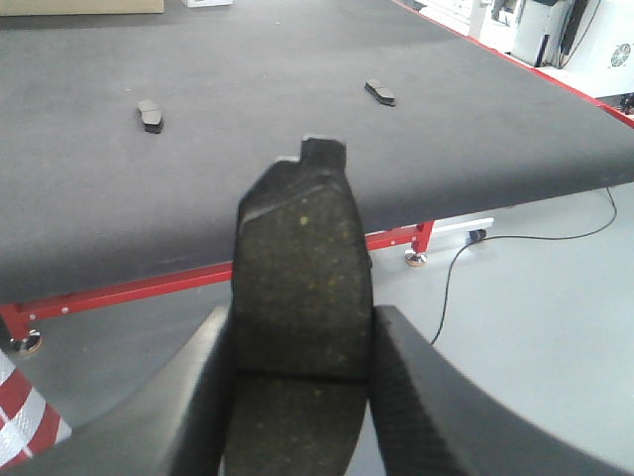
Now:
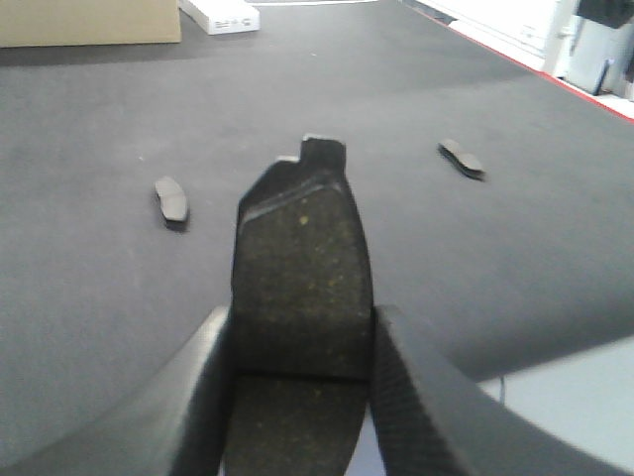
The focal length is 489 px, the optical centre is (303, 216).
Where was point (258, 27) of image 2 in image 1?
[231, 2]
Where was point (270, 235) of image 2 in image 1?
moved
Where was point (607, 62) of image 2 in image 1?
[546, 36]
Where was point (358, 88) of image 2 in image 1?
[309, 46]
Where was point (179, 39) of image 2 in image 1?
[162, 10]
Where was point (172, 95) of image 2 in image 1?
[154, 50]
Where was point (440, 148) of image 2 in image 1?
[365, 85]
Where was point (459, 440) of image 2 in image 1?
on the gripper
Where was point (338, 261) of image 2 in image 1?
moved
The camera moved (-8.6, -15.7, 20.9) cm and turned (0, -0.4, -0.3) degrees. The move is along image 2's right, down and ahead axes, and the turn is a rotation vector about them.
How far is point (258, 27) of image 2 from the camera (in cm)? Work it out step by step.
In image 1: (231, 2)
Lens distortion: small
With the camera's turn undone = (231, 2) rotated by (0, 0.4, 0.3) degrees = (236, 2)
Shift in y = 2 - 27 = -25 px
Pixels from centre = 2 - 216 = -214 px
Depth = (focal length · move down - pixels from centre · move ahead) / shift = (489 · (-15.7) - (-214) · 20.9) / (-25) = (-7677.3 - (-4472.6)) / (-25) = -3204.7 / (-25) = 128.2 cm
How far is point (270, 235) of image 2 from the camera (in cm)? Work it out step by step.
In image 1: it moved, so can't triangulate
Estimated depth ≈ 11.9 cm
